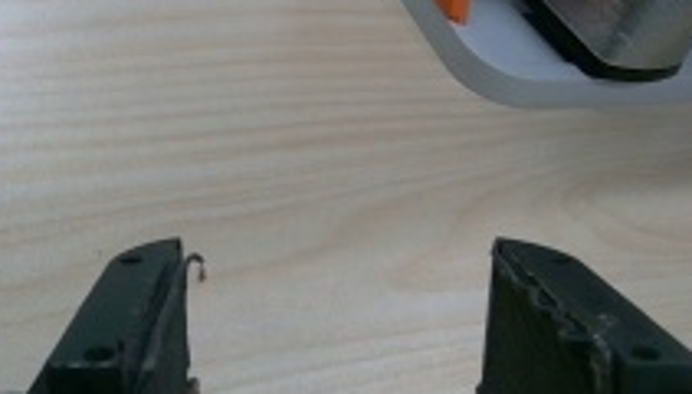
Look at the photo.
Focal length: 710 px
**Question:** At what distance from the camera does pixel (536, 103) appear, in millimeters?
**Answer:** Approximately 265 millimeters.

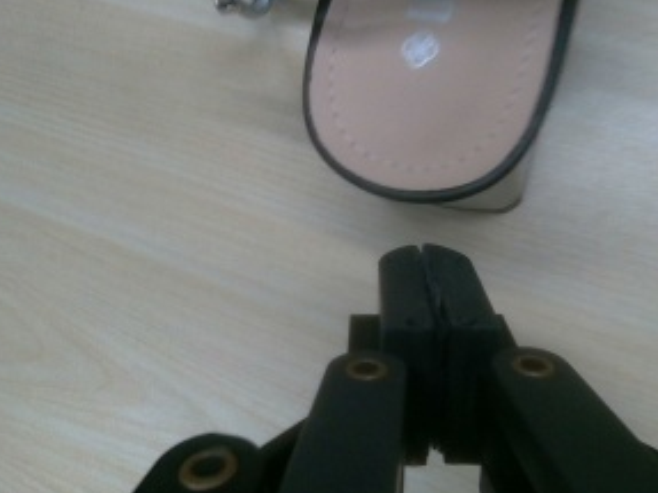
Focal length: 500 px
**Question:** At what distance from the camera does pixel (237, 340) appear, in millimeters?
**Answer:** Approximately 166 millimeters.

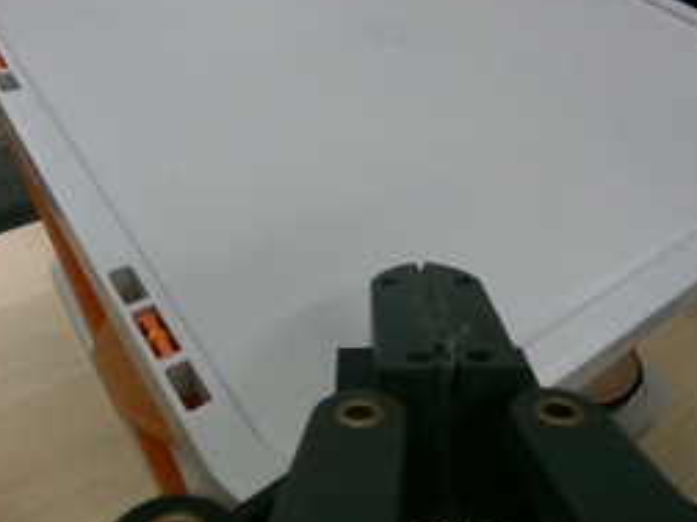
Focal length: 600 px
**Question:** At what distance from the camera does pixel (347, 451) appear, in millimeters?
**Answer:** Approximately 63 millimeters.

